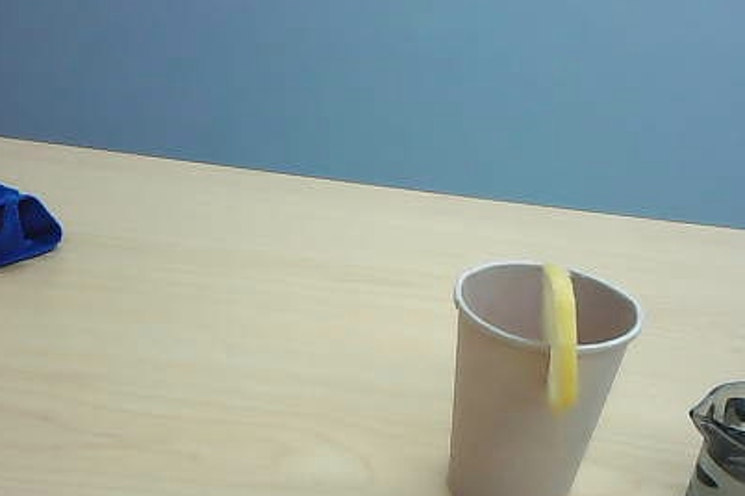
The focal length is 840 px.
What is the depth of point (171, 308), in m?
0.477
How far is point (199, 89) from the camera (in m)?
0.679
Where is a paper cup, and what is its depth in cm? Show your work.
Location: (525, 396)
Edge pixels: (454, 391), (606, 397)
Span in pixels = √((606 − 454)² + (397 − 391)²) = 152 px
Physical span ≈ 5.8 cm
Distance from the camera = focal length × physical span / span in pixels = 840 × 5.8 / 152 = 32.1 cm
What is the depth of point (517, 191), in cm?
71.1
